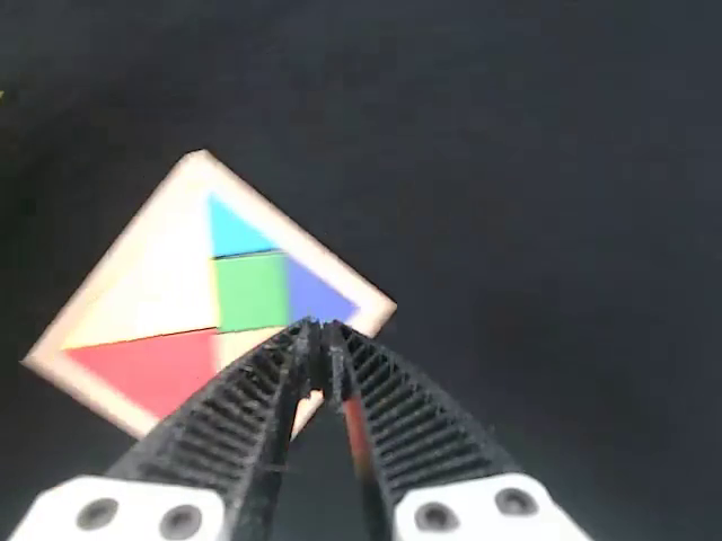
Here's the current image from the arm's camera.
Input: Is it the surface at (49, 369) or the surface at (564, 81) that's closer to the camera?
Output: The surface at (49, 369), I think.
Input: depth from camera for the surface at (375, 234)
I need it in inches.
Output: It's roughly 10.5 in from the lens.
Input: How far is the surface at (651, 56) to the surface at (49, 369) in inches?
Output: roughly 13.8 in
Input: Find the distance between the surface at (386, 198) and the surface at (636, 18). I need it in inches.
Output: Around 6.8 in, point to point.
Input: What's the z-distance of the surface at (386, 198) from the camera in inches?
Output: 10.5 in, roughly.
Input: Please determine how far apart the surface at (516, 32) and the surface at (564, 81) are. I need it in inches.
Output: roughly 1.5 in
Input: Tell me the distance from the viewpoint to the surface at (516, 32). I need it in inches.
Output: Somewhere near 10.8 in.
Input: I want to know how far the surface at (636, 18) is from the camera. I need it in inches.
Output: That's 11.1 in.
